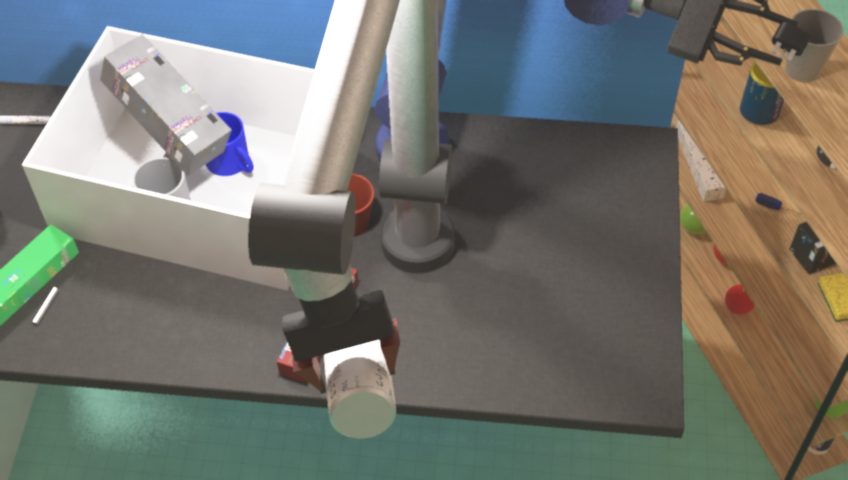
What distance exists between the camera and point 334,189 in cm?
130.4

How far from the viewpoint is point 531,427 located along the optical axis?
2747 millimetres

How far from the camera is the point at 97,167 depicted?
6.866ft

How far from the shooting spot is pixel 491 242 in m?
1.998

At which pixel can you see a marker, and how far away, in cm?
(24, 119), 214.5 cm

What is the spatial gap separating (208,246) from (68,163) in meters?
0.290

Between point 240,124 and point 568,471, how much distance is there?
3.618ft

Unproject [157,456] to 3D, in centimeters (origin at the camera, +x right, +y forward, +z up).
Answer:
(-57.0, 271.6, -46.3)

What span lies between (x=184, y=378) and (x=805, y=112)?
3.668ft

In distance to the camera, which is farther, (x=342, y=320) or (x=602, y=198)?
(x=602, y=198)

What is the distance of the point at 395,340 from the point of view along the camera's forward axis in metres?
1.393

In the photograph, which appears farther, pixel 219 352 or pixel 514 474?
pixel 514 474

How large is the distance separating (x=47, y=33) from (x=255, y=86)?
49.0 cm

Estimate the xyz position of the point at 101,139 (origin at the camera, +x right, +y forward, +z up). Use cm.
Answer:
(-53.5, 210.9, 16.7)

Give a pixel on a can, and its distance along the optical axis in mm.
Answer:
(359, 391), 1377 mm

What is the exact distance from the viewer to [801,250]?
235.1 cm

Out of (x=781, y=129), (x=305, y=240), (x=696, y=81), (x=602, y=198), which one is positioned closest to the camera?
(x=305, y=240)

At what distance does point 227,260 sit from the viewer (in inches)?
75.95

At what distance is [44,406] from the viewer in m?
2.790
